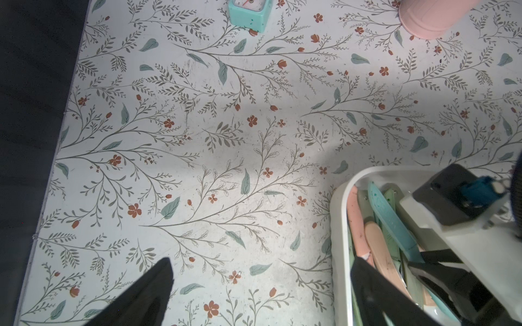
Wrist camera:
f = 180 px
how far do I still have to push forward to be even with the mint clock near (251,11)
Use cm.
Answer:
28.8 centimeters
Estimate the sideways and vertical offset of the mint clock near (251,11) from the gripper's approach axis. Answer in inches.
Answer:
0.6 inches to the left; 6.1 inches up
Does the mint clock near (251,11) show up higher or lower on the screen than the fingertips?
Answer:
higher
